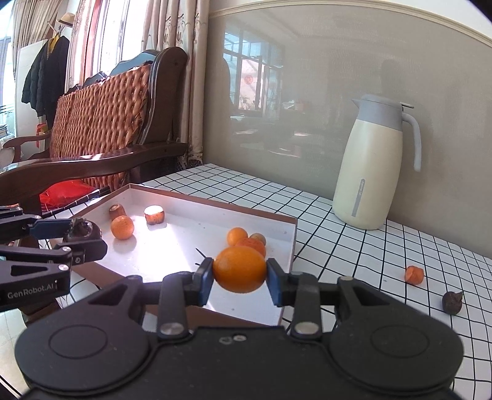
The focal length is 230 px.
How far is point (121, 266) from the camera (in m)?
0.282
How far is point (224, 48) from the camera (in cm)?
62.2
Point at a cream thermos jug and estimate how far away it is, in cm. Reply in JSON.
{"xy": [371, 163], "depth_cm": 38.2}
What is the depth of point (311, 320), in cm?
6.0
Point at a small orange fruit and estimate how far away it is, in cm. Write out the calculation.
Pixel: (240, 268)
Edge pixels: (239, 246), (239, 293)
Apparent size = 293 - 246 = 47 px
Physical size ≈ 2.8 cm
Depth = focal length × physical size / apparent size = 230 × 2.8 / 47 = 13.7 cm
